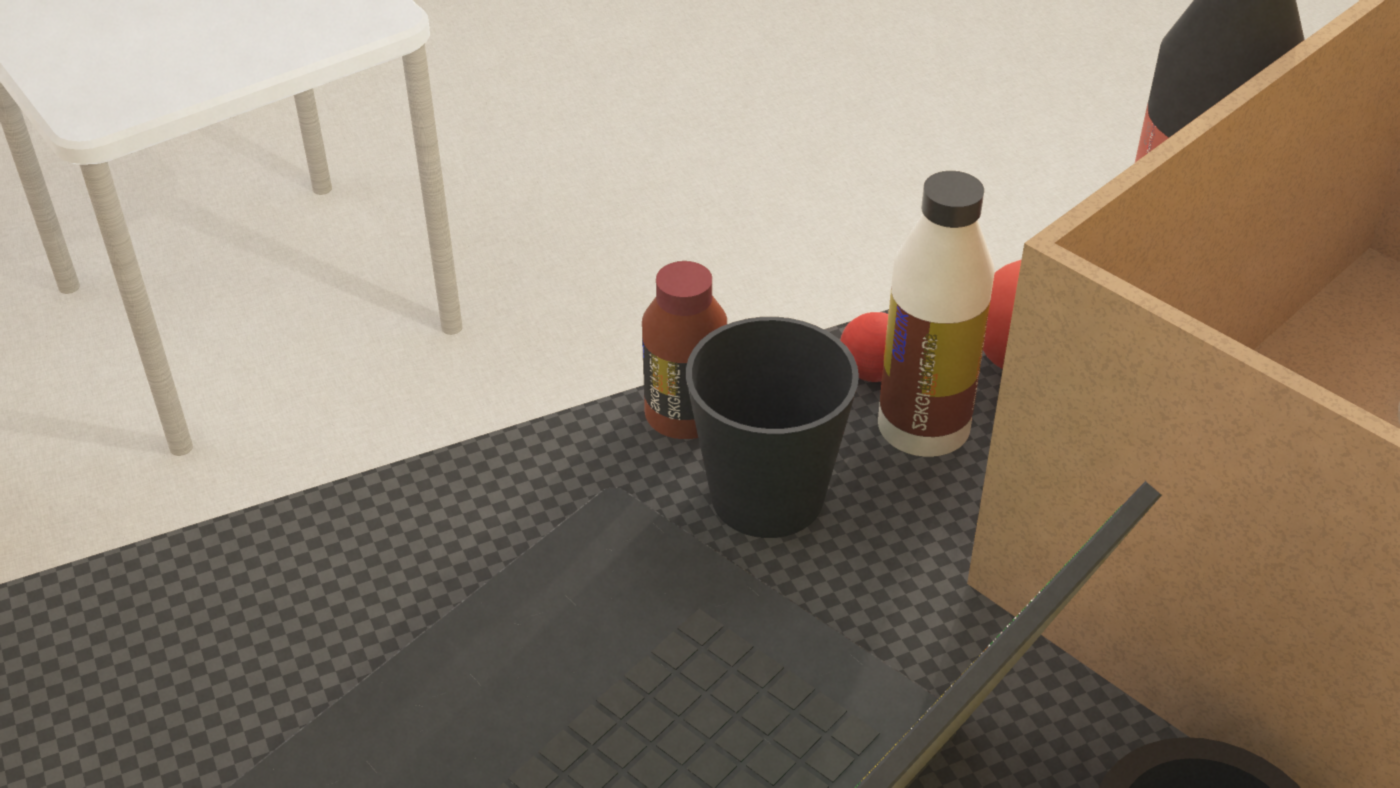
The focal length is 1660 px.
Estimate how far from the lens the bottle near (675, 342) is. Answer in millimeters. 875 millimetres.
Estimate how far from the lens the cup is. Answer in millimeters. 884 millimetres.
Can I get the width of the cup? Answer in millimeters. 77 millimetres.
